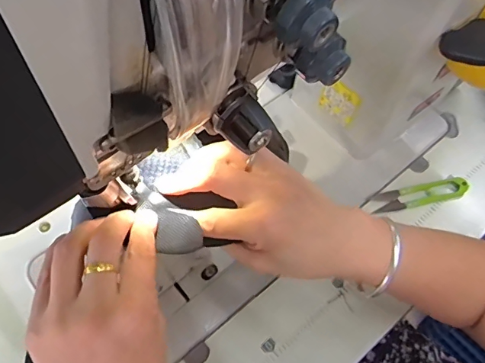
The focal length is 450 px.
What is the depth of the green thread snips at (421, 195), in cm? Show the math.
Opposite edges: (371, 200), (467, 180)
Actual span ≈ 11.6 cm
Span in pixels = √((467 − 371)² + (200 − 180)²) = 98 px
Depth = focal length × actual span ÷ span in pixels = 450 × 11.6 ÷ 98 = 53.3 cm
